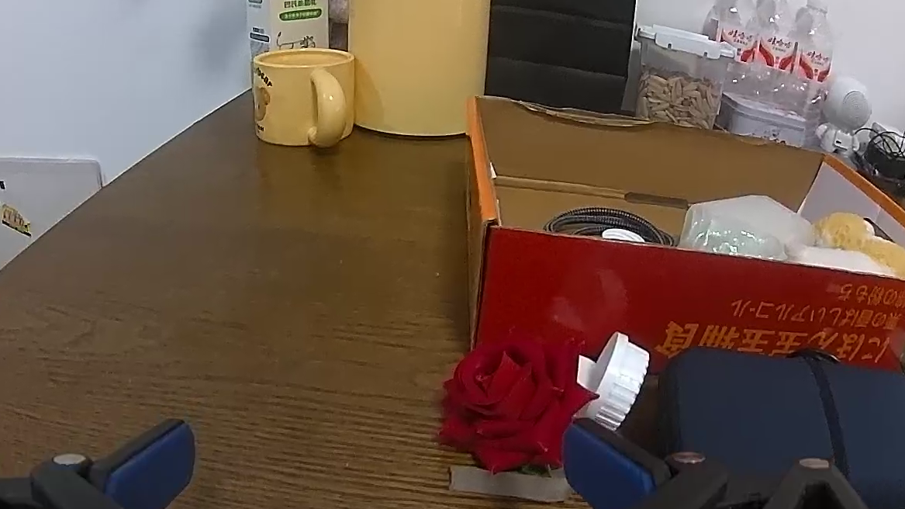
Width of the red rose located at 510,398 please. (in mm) about 51 mm
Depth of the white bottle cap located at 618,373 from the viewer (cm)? about 21.0 cm
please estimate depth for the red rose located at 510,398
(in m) about 0.204 m
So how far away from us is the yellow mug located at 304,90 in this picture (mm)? about 487 mm
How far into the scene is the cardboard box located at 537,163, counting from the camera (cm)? about 44.1 cm
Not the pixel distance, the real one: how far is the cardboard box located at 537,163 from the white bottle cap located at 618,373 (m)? about 0.266 m
